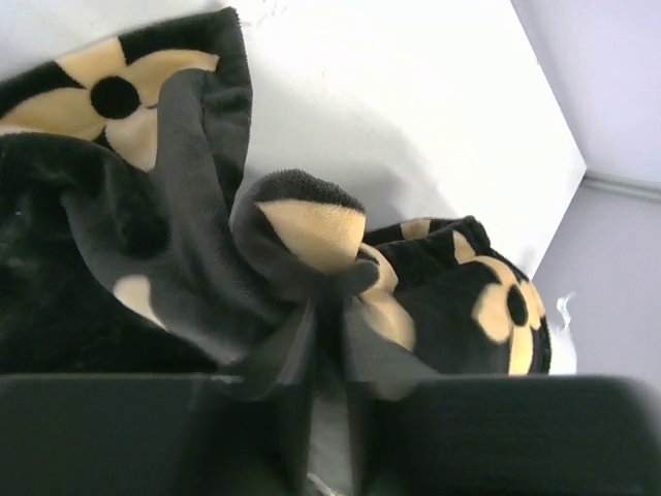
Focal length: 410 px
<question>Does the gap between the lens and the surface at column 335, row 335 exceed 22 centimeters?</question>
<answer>no</answer>
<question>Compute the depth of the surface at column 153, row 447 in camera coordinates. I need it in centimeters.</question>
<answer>2.9 centimeters</answer>
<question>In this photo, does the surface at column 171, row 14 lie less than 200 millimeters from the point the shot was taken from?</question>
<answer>no</answer>
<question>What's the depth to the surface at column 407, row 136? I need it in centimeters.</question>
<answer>48.5 centimeters</answer>
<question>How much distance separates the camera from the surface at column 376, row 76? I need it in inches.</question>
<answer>16.8 inches</answer>
